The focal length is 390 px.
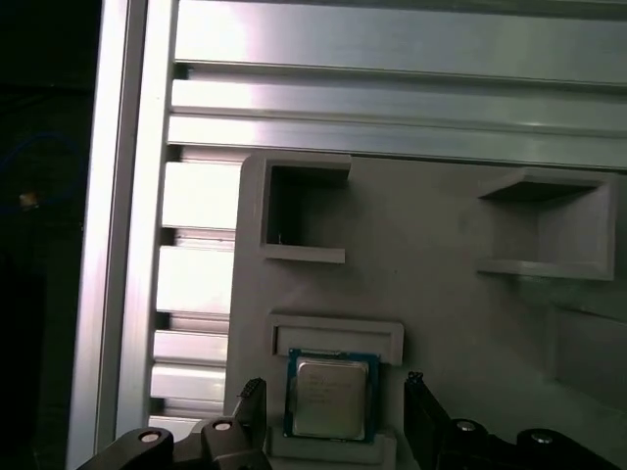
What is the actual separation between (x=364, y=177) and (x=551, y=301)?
100 millimetres

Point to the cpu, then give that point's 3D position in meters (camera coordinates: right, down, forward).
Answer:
(330,397), at (0.007, 0.065, 0.159)

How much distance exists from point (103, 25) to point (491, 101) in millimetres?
192

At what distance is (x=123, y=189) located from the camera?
18.7 centimetres

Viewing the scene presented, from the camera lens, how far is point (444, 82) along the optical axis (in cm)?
18.5

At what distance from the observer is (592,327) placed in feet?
0.48

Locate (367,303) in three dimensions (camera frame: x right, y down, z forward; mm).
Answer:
(24, 28, 174)

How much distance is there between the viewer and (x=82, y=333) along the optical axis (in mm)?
182

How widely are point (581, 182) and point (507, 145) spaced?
0.170 feet

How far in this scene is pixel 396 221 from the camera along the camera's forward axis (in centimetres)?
17.5

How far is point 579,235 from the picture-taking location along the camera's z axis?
0.14 meters

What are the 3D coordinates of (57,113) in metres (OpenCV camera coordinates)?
(-0.719, -0.355, 1.072)

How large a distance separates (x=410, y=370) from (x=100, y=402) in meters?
0.15

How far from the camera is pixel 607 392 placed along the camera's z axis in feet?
0.45

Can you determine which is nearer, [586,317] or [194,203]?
[586,317]

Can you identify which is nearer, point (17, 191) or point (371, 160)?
point (371, 160)

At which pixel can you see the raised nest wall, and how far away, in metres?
[338, 321], 0.165 metres

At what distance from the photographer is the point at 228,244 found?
18.6 centimetres

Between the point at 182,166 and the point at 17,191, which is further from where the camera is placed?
the point at 17,191
